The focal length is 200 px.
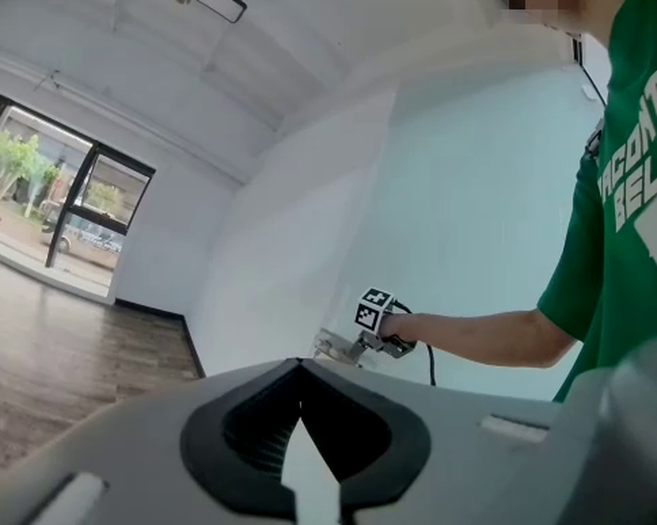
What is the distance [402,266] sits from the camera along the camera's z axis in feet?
2.110

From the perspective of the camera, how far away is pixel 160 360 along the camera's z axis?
1391 millimetres

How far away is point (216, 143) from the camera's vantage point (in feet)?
7.055

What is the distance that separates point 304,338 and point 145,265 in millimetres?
2341

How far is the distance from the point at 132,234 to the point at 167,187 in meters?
0.709

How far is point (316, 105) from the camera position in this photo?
1.924 m

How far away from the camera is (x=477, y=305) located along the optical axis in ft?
1.543

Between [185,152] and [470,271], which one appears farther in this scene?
[185,152]

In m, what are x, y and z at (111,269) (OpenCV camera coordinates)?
(-2.691, 0.096, 1.747)

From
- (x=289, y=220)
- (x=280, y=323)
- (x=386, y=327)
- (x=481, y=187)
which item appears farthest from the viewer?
(x=289, y=220)

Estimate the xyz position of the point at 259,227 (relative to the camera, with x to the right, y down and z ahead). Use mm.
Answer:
(-553, -290, 1585)

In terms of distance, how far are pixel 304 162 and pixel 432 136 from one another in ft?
3.384

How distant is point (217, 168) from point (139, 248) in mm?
1377

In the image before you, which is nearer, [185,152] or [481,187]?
[481,187]

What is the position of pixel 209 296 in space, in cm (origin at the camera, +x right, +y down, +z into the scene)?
(-118.5, 34.9, 183.4)

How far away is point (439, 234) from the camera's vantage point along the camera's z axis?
0.598 meters

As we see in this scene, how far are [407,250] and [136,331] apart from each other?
250.7 cm

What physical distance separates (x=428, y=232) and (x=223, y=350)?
1484 millimetres

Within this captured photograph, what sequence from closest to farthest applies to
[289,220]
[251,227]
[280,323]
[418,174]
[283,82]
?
[418,174], [280,323], [289,220], [251,227], [283,82]

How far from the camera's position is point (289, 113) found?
2508mm

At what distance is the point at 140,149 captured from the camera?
1660 millimetres

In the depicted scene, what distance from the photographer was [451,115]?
0.682 m
